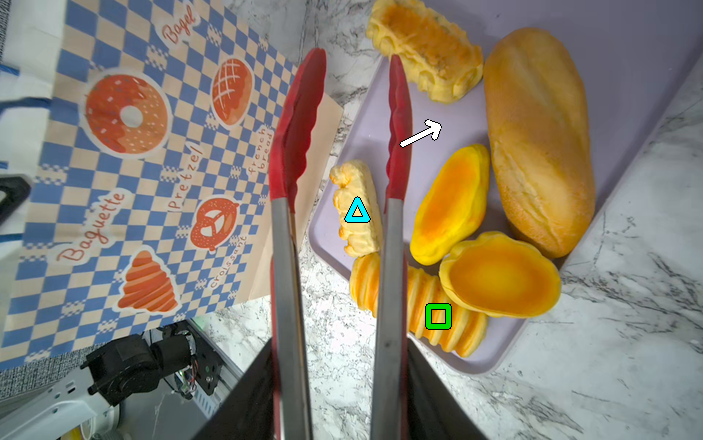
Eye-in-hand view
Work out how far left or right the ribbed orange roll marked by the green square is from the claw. 9.7 cm right.
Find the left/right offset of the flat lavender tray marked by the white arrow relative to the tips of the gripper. 11.9 cm right.
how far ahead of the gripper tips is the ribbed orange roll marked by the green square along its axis 10.9 cm.
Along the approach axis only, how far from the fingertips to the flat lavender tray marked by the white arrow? 24.2 cm.
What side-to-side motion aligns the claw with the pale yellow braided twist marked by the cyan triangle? 2.1 cm right.
